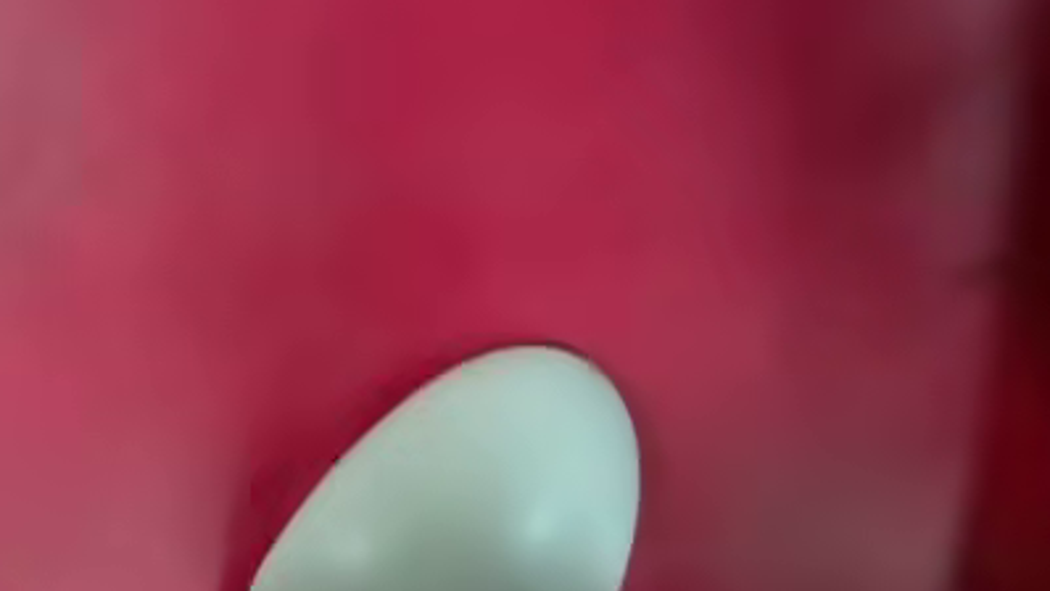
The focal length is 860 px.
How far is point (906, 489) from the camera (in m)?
0.09
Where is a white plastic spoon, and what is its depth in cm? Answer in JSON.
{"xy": [439, 576], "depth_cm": 8.5}
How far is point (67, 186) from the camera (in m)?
0.08
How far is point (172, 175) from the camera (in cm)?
7.9
